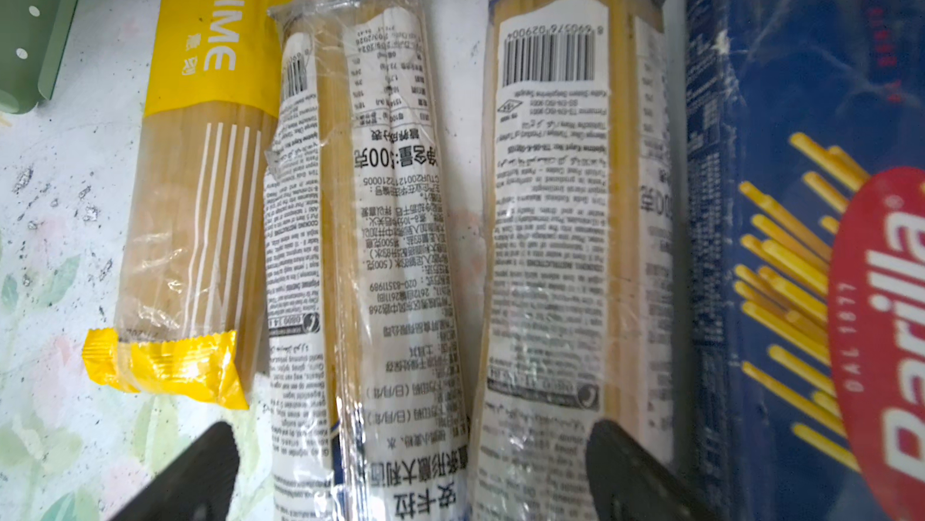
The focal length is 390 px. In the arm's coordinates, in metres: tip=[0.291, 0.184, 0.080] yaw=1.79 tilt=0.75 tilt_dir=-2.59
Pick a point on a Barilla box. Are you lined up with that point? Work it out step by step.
Barilla box: at (835, 78)
Going straight down, the gripper lands at: (449, 401)
Offset right in the picture ≈ 0.118 m
Offset up in the picture ≈ 0.090 m
Picture right, in the arm's axes = (cos(yaw), sin(yaw)) = (cos(1.79), sin(1.79)) = (-0.217, 0.976)
Picture up, in the arm's axes = (-sin(yaw), cos(yaw)) = (-0.976, -0.217)
Move = offset right · picture right + offset up · picture up = 0.118 · (-0.217, 0.976) + 0.090 · (-0.976, -0.217) = (-0.113, 0.096) m
Goal = tip + move = (0.291, 0.184) + (-0.113, 0.096) = (0.178, 0.280) m
Distance to move = √((-0.113)² + 0.096²) = 0.148 m
Lined up (within 0.02 m)? 0.148 ≥ 0.02, so no
